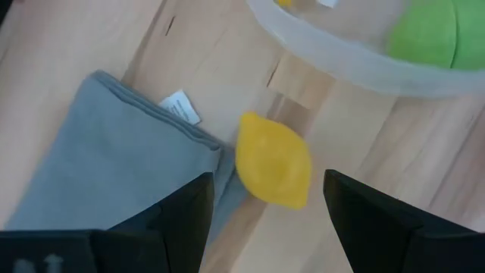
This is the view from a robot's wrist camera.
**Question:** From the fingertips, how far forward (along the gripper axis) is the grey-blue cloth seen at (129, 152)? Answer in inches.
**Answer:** Roughly 2.0 in.

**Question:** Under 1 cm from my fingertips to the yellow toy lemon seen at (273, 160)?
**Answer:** No.

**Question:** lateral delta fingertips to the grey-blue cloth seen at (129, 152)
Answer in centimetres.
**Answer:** Left by 8.6 cm.

